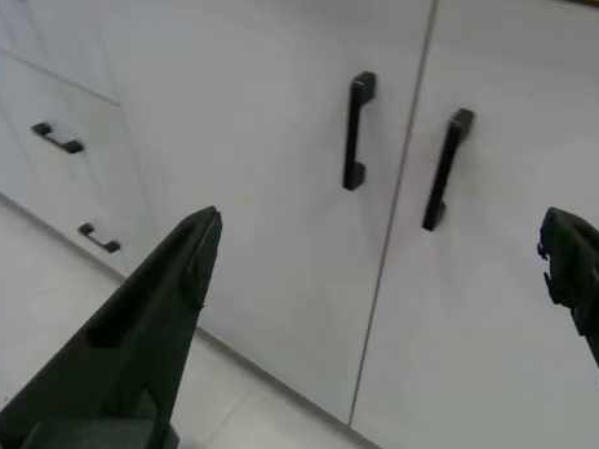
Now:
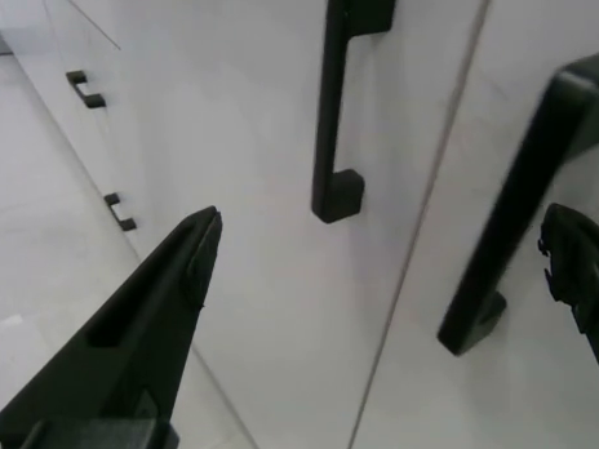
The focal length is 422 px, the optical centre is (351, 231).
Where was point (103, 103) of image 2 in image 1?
[82, 148]
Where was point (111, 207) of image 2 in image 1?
[88, 235]
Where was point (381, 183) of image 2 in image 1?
[376, 166]
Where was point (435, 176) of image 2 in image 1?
[403, 159]
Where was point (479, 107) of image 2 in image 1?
[418, 131]
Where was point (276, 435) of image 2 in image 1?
[305, 354]
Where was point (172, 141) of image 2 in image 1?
[189, 167]
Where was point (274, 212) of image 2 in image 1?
[301, 196]
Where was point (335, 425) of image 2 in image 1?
[357, 314]
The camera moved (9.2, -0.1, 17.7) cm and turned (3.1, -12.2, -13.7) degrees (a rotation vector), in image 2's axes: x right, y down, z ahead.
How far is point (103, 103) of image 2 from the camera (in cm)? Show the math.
Same point in image 1: (82, 148)
Lens distortion: small
Corrected for the turn = (82, 148) rotated by (-3.1, 12.2, 13.7) degrees = (217, 133)
Shift in x = 217 − 103 = 114 px
Pixels from centre = 217 − 351 = -134 px
Depth = (focal length × move right − pixels from centre × move ahead) / shift = (422 × 9.2 − (-134) × 17.7) / 114 = (3882.4 − (-2371.8)) / 114 = 6254.2 / 114 = 54.9 cm
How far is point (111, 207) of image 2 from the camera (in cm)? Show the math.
Same point in image 1: (88, 235)
Lens distortion: small
Corrected for the turn = (88, 235) rotated by (-3.1, 12.2, 13.7) degrees = (202, 210)
Shift in x = 202 − 111 = 91 px
Pixels from centre = 202 − 351 = -149 px
Depth = (focal length × move right − pixels from centre × move ahead) / shift = (422 × 9.2 − (-149) × 17.7) / 91 = (3882.4 − (-2637.3)) / 91 = 6519.7 / 91 = 71.6 cm
